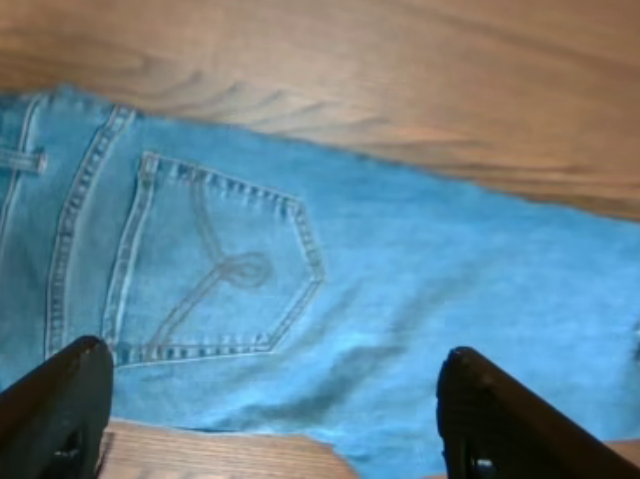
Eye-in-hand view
Query: Moving the back pocket the least distance sideways to touch a side border, which border, left or right, would it touch?
Result: left
Query: Of the left or right border of the picture, which does the back pocket sit away from?
Result: right
